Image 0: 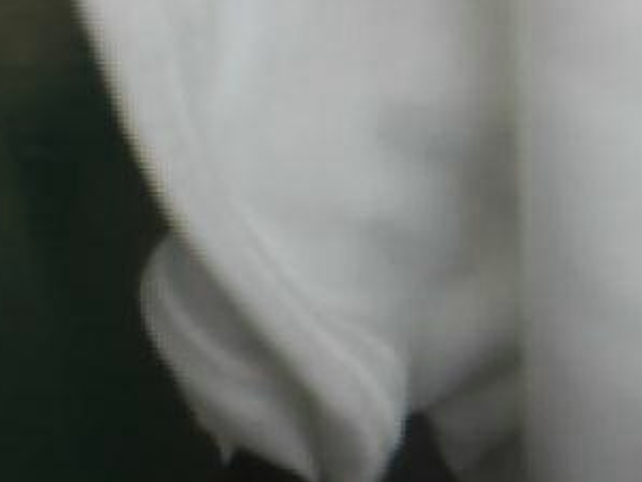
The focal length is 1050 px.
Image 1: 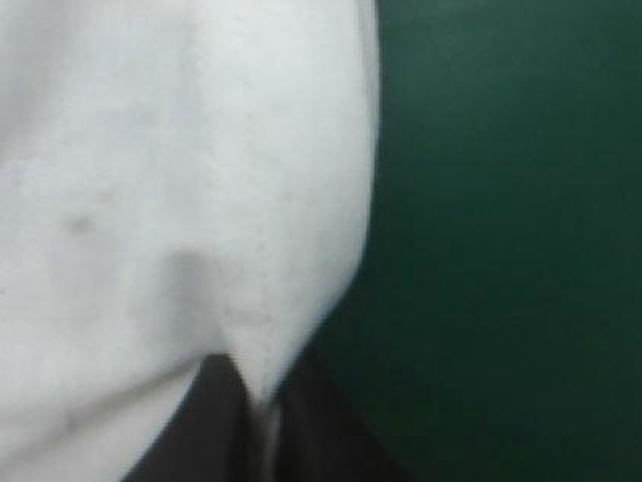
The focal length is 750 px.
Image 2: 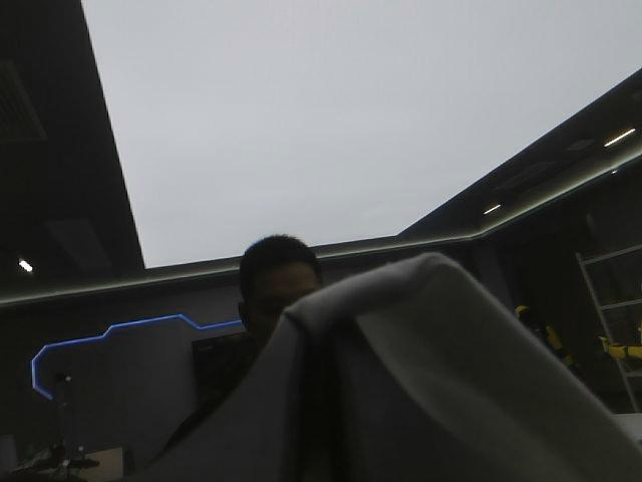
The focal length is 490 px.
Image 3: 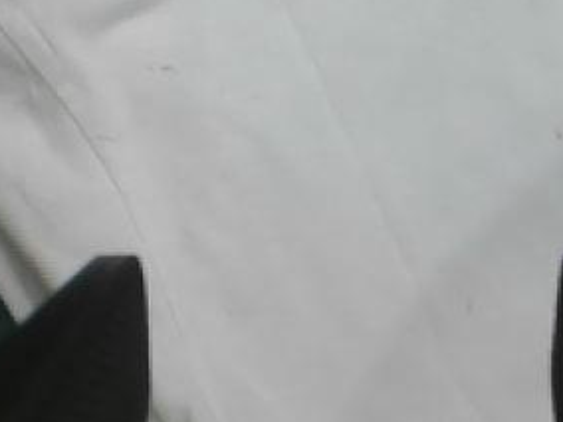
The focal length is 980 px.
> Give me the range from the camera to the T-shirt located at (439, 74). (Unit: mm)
The depth is 384 mm.
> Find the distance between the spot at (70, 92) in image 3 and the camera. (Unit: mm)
Looks like 360 mm.
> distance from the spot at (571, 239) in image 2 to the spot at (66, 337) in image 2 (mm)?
About 3710 mm.
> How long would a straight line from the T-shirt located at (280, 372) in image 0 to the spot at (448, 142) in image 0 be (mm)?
My estimate is 28 mm.
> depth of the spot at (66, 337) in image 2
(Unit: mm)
Around 3031 mm.
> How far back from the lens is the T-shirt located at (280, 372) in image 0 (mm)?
It's about 102 mm away.
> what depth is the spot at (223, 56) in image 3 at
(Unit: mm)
The camera is 376 mm from the spot at (223, 56) in image 3.
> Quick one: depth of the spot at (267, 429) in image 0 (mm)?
102 mm from the camera.
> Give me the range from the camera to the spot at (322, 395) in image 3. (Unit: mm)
Approximately 359 mm.
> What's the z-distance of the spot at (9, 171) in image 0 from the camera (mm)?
About 111 mm from the camera.
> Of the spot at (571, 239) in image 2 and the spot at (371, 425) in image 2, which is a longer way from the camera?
The more distant is the spot at (571, 239) in image 2.
